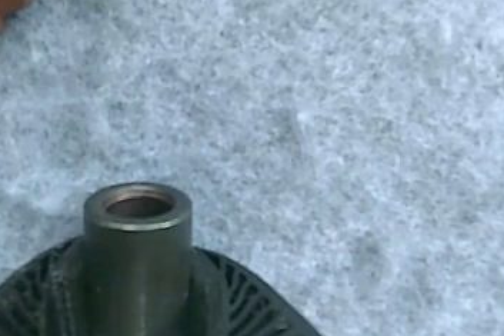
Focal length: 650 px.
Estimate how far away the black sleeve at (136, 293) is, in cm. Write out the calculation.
Actual size ≈ 1.8 cm
Opposite edges: (82, 299), (190, 288)
Size in the image = √((190 − 82)² + (299 − 288)²) = 109 px
Depth = focal length × actual size / size in the image = 650 × 1.8 / 109 = 10.7 cm
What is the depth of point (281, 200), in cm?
13.3
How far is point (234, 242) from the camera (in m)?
0.13
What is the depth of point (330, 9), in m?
0.13
